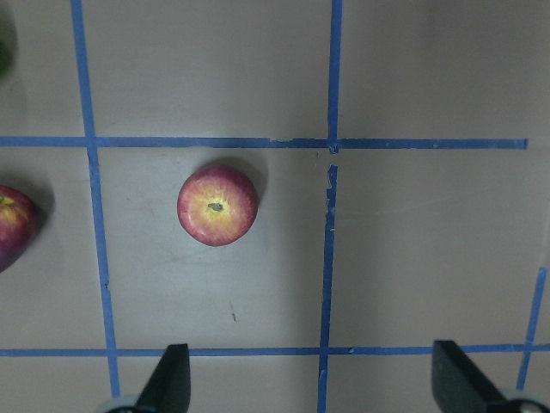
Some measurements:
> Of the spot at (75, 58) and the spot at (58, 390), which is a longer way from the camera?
the spot at (58, 390)
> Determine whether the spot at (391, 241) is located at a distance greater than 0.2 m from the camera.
yes
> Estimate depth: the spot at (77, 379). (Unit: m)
approx. 0.461 m
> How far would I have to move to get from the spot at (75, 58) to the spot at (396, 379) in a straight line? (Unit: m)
approx. 0.487 m
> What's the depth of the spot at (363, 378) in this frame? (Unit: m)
approx. 0.473 m
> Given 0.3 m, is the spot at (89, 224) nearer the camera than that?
no
